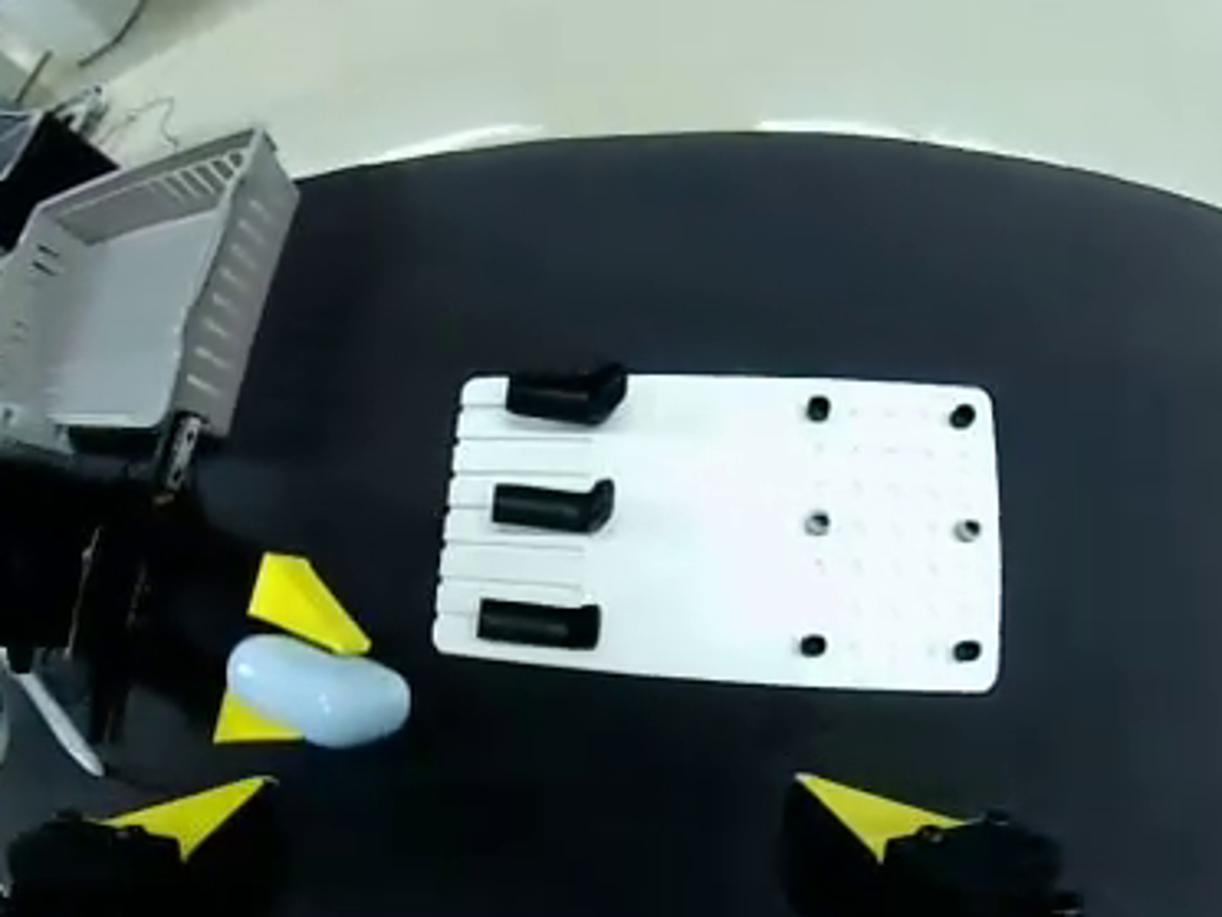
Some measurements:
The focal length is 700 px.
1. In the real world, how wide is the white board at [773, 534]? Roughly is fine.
Around 6 in.
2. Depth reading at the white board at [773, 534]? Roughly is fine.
Around 13 in.
